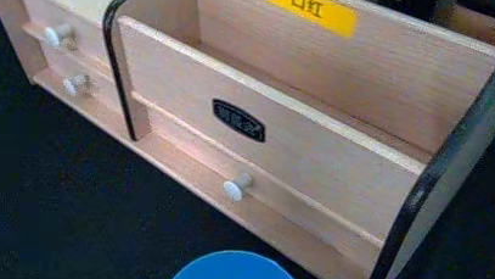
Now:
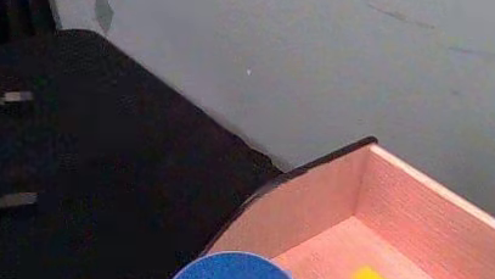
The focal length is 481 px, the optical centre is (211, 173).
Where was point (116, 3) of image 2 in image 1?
out of view
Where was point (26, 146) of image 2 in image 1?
out of view
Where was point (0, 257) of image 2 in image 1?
out of view
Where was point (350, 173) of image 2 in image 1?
out of view
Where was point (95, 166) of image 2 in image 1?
out of view
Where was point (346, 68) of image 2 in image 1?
out of view
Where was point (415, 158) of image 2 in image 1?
out of view
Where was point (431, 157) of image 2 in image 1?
out of view
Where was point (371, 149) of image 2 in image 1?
out of view
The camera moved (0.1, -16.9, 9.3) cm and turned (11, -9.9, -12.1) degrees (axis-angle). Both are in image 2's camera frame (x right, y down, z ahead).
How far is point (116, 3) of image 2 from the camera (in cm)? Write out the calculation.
Same point in image 1: out of view, so can't triangulate
Depth ~ 66.7 cm
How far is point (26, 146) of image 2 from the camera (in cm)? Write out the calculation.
Same point in image 1: out of view, so can't triangulate
Depth ~ 51.8 cm
